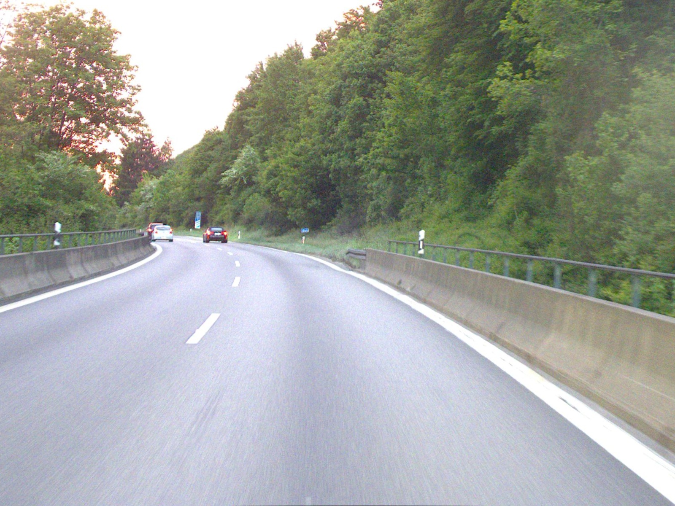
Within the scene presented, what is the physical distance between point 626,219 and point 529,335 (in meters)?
24.9

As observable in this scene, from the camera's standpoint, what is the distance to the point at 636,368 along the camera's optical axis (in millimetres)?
12435

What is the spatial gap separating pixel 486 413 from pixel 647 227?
1014 inches

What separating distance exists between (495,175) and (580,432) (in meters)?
58.6

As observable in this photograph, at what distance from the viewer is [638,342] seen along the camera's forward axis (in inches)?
487

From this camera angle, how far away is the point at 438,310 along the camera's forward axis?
83.8 feet

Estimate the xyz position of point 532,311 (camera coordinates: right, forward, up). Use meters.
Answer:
(2.52, 18.70, -0.75)

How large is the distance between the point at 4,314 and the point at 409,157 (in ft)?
188

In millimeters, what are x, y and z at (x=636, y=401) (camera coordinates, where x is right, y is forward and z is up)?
(2431, 11734, -1199)

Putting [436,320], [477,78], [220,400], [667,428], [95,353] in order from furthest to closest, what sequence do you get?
[477,78], [436,320], [95,353], [220,400], [667,428]

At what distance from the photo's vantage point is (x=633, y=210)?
45118mm

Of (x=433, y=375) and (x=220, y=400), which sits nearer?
(x=220, y=400)

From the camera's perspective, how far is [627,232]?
127ft

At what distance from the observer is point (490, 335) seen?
19.8 metres

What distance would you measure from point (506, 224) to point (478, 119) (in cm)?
1195

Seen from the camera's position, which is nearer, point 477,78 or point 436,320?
point 436,320

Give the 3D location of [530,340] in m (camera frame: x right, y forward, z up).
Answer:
(2.35, 17.64, -1.06)

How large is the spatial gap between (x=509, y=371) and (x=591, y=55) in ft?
106

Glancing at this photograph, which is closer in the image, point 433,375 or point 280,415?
point 280,415

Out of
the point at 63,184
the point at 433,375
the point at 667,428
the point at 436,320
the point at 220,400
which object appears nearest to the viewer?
the point at 667,428

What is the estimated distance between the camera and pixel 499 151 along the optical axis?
67.2m

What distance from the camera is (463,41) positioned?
65.4 metres

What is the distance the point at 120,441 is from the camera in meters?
10.3
